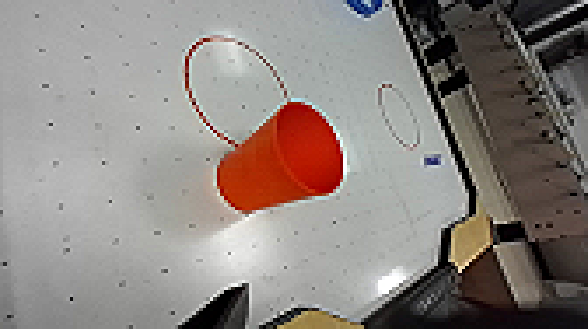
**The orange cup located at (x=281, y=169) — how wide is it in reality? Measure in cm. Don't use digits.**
five centimetres

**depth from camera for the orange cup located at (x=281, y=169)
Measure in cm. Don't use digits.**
twenty centimetres

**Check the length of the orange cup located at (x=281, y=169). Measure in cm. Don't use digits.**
ten centimetres

